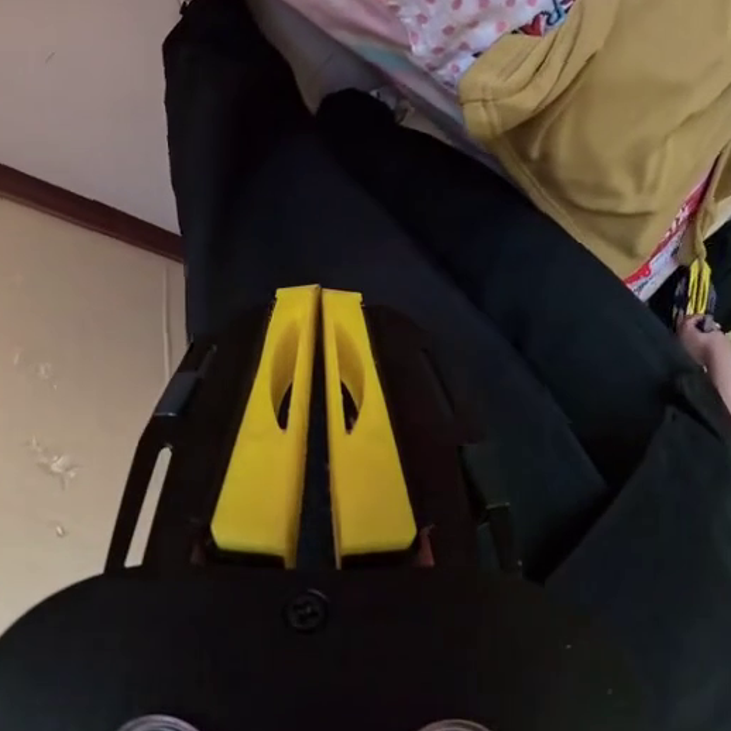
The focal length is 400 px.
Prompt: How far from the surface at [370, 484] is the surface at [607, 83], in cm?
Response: 36.3 cm

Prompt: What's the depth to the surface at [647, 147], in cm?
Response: 30.7 cm

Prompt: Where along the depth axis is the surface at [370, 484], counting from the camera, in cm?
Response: 7.5 cm

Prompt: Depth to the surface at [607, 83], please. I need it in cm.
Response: 24.4 cm

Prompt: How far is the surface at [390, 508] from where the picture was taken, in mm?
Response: 72 mm

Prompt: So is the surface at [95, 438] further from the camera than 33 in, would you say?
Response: nope

